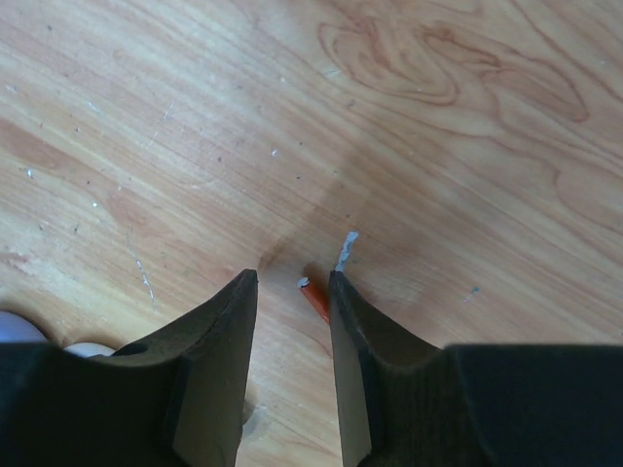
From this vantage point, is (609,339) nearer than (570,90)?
No

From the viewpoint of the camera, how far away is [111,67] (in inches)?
5.07

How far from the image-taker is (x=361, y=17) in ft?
0.358

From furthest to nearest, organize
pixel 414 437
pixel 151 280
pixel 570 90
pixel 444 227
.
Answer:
pixel 151 280, pixel 444 227, pixel 570 90, pixel 414 437

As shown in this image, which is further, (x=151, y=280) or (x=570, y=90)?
(x=151, y=280)

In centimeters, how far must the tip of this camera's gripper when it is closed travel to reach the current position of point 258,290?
1.8

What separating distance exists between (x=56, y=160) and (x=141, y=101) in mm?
48

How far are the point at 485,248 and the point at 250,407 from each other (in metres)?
0.139

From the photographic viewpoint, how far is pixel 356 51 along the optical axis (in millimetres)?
113

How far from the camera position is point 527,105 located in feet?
0.367

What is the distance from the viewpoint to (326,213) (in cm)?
13.9

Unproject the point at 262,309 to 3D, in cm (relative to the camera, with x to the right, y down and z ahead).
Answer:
(-2.0, 3.4, 16.5)

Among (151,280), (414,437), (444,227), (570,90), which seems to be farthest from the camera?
(151,280)

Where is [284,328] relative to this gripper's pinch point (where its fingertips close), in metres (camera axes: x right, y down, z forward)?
(-0.004, 0.023, 0.018)

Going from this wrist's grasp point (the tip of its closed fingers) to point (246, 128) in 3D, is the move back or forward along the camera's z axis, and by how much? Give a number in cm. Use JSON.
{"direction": "back", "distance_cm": 1.9}

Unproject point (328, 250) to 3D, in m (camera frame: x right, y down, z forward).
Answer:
(0.008, 0.007, 0.146)

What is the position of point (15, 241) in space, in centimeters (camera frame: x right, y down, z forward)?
(-13.5, 0.5, 17.3)

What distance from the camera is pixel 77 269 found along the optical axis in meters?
0.174

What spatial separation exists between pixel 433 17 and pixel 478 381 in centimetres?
10.6

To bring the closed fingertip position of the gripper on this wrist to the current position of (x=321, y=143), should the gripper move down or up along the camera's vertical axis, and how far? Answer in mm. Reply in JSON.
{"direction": "up", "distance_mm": 49}

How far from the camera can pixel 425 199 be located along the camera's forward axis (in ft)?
0.427

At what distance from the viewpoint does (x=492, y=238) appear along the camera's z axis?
13.2cm

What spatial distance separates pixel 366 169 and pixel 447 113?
31 millimetres

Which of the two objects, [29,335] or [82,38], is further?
[29,335]

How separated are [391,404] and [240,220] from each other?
106 millimetres

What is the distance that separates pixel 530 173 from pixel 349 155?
0.058 metres

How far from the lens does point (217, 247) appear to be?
0.154 m
